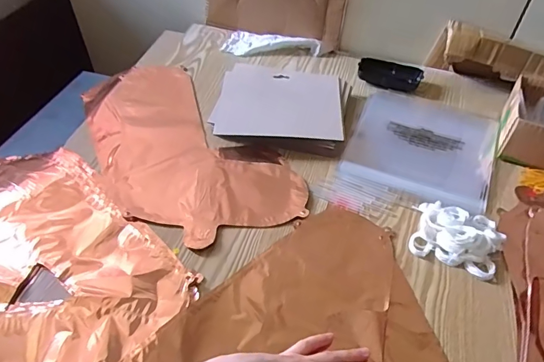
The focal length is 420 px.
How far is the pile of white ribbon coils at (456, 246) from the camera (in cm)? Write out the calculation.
Endpoints: (408, 240), (496, 267)
True size ≈ 11.3 cm
Size in the image = √((496 − 408)² + (267 − 240)²) = 92 px
Depth = focal length × true size / size in the image = 420 × 11.3 / 92 = 51.6 cm
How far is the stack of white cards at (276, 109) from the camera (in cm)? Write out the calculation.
Endpoints: (212, 110), (343, 116)
True size ≈ 21.0 cm
Size in the image = √((343 − 212)² + (116 − 110)²) = 131 px
Depth = focal length × true size / size in the image = 420 × 21.0 / 131 = 67.3 cm
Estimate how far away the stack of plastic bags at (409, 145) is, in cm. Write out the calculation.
Endpoints: (354, 130), (492, 168)
True size ≈ 21.8 cm
Size in the image = √((492 − 354)² + (168 − 130)²) = 143 px
Depth = focal length × true size / size in the image = 420 × 21.8 / 143 = 64.0 cm
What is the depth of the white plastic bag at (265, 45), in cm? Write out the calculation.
Endpoints: (222, 43), (321, 52)
True size ≈ 18.8 cm
Size in the image = √((321 − 222)² + (52 − 43)²) = 99 px
Depth = focal length × true size / size in the image = 420 × 18.8 / 99 = 79.8 cm
